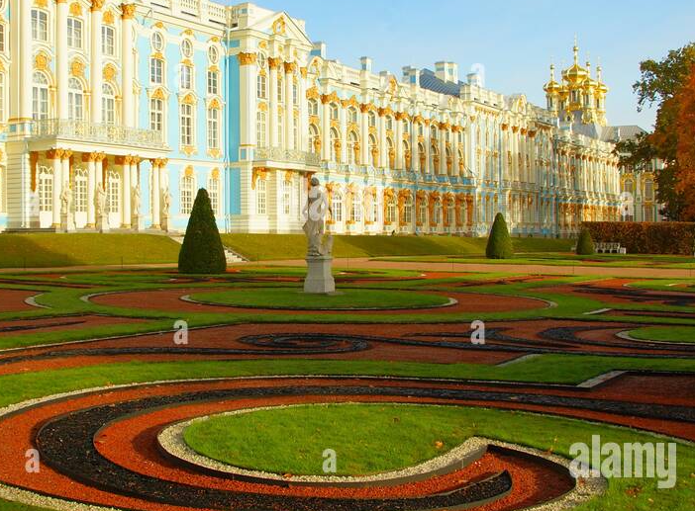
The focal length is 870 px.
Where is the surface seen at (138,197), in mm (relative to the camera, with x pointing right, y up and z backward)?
(-11866, 3308, -49166)

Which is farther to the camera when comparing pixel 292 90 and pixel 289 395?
pixel 292 90

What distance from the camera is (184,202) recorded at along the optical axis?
182ft

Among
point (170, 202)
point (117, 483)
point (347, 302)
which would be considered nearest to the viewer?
point (117, 483)

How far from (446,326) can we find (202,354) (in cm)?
549

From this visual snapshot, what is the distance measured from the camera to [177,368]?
11.0 m

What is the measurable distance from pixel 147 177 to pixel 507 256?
21.4m

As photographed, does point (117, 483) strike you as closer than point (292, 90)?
Yes

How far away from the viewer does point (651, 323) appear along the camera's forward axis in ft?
56.8

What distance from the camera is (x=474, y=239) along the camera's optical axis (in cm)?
7209

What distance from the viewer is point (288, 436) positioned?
7699 millimetres

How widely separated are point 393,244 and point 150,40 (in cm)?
2058

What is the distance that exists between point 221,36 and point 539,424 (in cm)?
5355

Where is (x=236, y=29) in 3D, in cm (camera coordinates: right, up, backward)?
(-750, 1522, -5838)

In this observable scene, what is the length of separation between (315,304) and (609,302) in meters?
7.35

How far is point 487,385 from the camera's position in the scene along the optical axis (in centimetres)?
1021

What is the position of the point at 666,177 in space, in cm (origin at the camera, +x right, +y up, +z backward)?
(2292, 563, -6318)

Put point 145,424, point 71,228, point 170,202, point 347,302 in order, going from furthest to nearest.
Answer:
point 170,202 → point 71,228 → point 347,302 → point 145,424

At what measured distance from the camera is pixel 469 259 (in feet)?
163

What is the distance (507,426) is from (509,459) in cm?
91

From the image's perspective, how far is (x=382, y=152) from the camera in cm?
7622

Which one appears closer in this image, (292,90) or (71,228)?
(71,228)

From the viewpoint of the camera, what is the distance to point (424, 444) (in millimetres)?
7448
